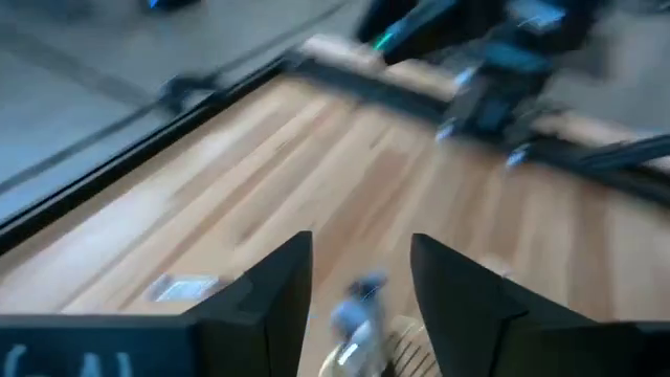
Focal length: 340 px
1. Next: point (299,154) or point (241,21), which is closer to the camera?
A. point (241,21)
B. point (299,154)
B
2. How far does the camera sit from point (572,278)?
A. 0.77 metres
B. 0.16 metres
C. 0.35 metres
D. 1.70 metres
C
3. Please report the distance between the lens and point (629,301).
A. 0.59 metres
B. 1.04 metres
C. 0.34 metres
C
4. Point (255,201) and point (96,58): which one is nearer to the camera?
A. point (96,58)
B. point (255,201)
B
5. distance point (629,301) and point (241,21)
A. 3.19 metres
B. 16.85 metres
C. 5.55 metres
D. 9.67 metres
A
